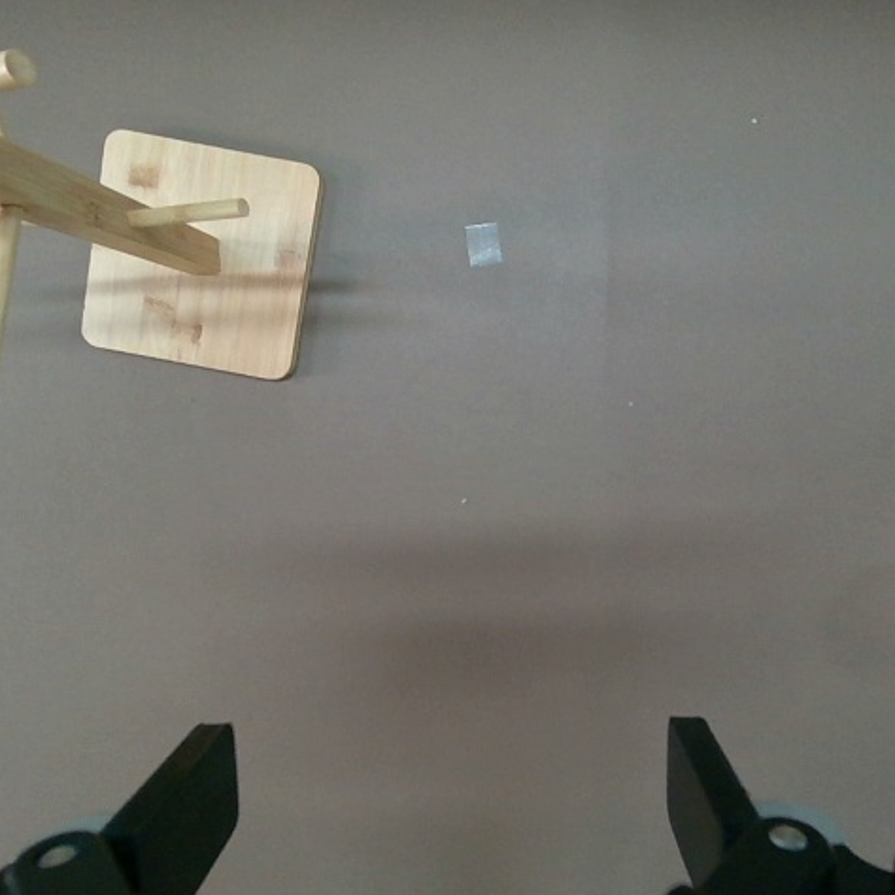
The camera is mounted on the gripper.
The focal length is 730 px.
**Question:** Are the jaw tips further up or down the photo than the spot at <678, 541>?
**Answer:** down

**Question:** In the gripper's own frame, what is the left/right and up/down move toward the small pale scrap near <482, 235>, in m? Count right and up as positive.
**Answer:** (-0.005, 0.196)

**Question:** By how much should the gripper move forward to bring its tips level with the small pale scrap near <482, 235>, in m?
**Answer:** 0.395

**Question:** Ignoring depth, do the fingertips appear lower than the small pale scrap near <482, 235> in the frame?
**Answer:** yes

